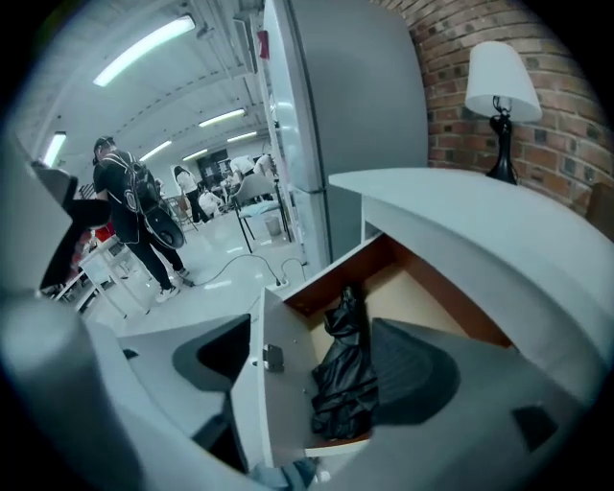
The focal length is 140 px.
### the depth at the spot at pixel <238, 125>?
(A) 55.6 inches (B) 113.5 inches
B

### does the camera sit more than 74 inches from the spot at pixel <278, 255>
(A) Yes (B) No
B

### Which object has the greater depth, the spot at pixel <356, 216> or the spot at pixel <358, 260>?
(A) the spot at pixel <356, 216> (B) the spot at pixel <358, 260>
A

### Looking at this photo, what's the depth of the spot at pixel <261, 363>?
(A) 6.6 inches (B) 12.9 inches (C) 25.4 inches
A

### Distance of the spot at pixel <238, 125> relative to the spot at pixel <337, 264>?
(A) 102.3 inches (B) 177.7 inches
B

